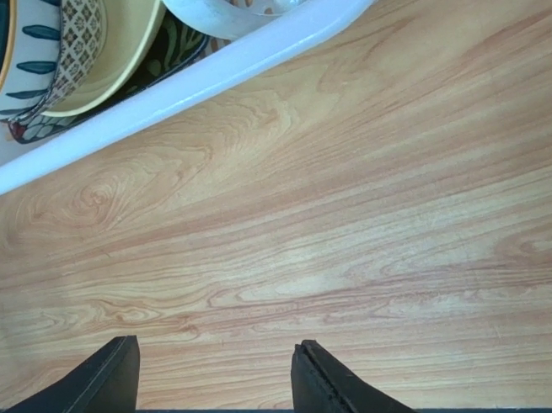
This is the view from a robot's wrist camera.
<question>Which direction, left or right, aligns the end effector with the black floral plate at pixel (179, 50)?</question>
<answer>Left.</answer>
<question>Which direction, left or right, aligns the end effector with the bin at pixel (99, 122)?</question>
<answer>Left.</answer>
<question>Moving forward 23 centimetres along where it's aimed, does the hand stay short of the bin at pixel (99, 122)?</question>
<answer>Nope.</answer>
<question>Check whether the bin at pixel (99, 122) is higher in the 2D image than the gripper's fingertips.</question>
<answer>Yep.</answer>
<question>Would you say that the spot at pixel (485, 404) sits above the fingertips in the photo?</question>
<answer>Nope.</answer>
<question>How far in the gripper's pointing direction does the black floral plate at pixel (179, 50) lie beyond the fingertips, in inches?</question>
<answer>8.0 inches.</answer>
